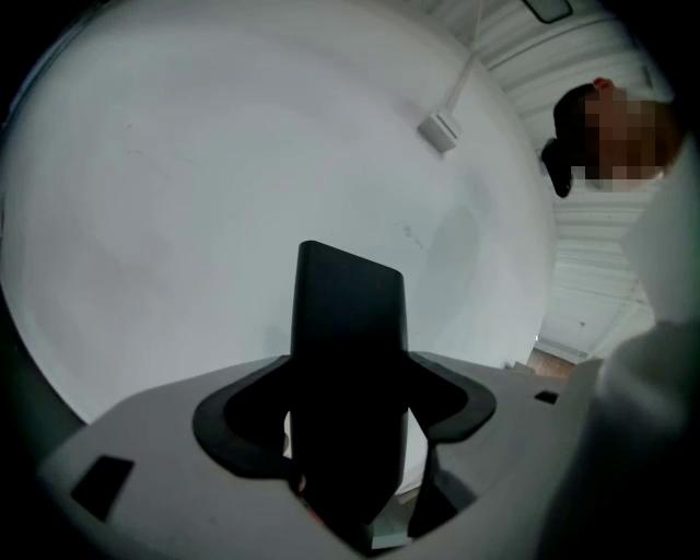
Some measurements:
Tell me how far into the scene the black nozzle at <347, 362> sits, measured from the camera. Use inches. Around 3.8 in.
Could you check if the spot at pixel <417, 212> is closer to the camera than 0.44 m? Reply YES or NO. YES.
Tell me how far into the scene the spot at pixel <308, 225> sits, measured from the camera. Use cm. Around 22.9 cm.
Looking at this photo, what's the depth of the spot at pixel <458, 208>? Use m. Around 0.335 m.
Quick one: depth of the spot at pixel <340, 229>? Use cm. Around 24.6 cm.
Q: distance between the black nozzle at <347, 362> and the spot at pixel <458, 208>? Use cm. Around 41.3 cm.
